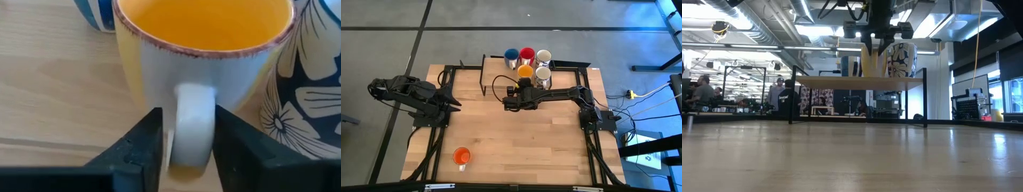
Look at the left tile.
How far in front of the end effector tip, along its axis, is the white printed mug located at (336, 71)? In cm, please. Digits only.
0.5

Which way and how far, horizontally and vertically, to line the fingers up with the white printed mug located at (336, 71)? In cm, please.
right by 6.9 / up by 2.1

